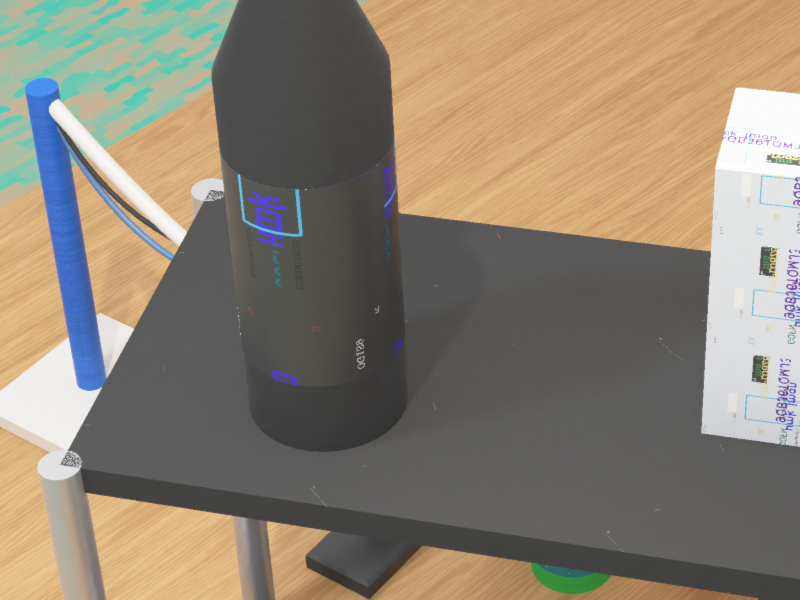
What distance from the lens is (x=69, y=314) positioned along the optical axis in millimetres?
1538

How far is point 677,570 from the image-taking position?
0.989m

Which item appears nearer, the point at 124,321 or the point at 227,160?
the point at 227,160

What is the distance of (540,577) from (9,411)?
0.394 m

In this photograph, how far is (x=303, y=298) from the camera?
99.1cm

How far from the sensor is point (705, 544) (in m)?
0.991

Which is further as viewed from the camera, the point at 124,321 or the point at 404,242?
the point at 124,321

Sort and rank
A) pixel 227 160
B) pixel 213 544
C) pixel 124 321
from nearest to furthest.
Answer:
pixel 227 160 < pixel 213 544 < pixel 124 321

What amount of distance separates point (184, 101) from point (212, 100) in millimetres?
1621

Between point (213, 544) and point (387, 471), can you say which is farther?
point (213, 544)

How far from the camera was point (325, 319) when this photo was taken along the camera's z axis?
3.277ft

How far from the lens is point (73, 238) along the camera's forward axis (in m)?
1.498

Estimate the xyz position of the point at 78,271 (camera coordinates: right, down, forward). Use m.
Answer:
(-0.215, -0.019, 1.515)

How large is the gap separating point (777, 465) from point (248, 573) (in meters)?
0.451

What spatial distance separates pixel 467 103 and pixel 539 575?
544 millimetres

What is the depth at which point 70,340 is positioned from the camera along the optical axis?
5.106 feet

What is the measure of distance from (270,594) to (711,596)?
27.6cm

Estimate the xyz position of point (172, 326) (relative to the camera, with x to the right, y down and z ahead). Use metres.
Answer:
(-0.113, 0.013, 1.124)

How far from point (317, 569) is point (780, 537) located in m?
0.511

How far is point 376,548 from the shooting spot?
1.448 meters

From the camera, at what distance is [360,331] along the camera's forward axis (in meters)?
1.010

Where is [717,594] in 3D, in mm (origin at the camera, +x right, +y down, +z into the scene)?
(199, 185, 1424)

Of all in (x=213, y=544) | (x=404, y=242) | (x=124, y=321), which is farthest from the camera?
(x=124, y=321)
